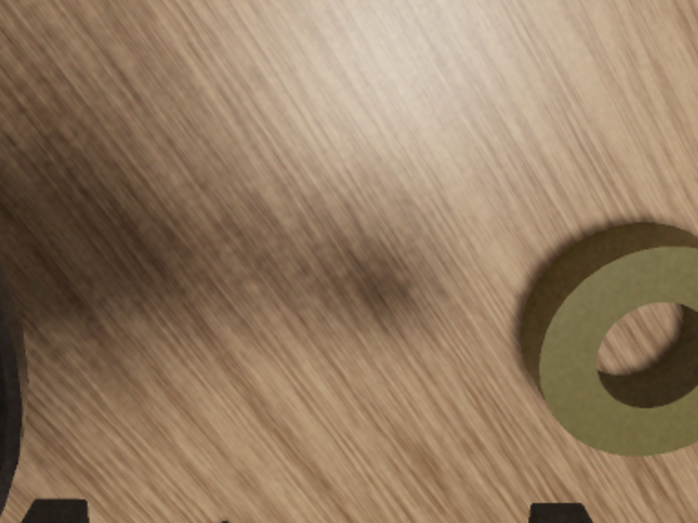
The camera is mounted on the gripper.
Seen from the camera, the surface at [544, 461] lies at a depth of 27.4 centimeters.
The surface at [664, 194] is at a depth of 24.6 centimeters.
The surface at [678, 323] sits 26.1 centimeters from the camera.
